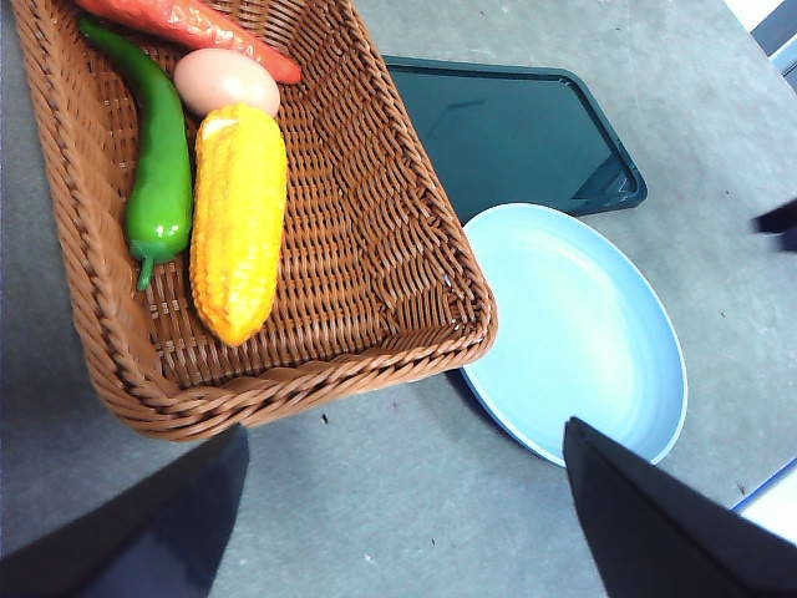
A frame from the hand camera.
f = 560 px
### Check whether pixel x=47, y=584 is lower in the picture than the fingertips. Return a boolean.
True.

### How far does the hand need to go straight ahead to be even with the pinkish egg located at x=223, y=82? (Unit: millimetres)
240mm in the pointing direction.

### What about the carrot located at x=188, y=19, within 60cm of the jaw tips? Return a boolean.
True

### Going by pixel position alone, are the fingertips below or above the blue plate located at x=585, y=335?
In the camera image, the fingertips are below the blue plate located at x=585, y=335.

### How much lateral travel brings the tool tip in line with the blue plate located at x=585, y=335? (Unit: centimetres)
13.2cm to the right to line up with the blue plate located at x=585, y=335.

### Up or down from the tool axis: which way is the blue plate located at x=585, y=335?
For pointing at the blue plate located at x=585, y=335, the required vertical shift in the tool frame is down.

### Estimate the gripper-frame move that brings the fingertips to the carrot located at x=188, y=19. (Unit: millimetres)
Using the gripper's own axes, the move from the fingertips to the carrot located at x=188, y=19 is 128mm to the left, 108mm up and 260mm forward.

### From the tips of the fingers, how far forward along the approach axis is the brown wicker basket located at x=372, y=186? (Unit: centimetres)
Still 25.7cm.

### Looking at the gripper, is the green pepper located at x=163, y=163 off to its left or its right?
Hmm, left.

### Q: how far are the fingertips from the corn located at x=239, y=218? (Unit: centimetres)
I estimate 18.4cm.

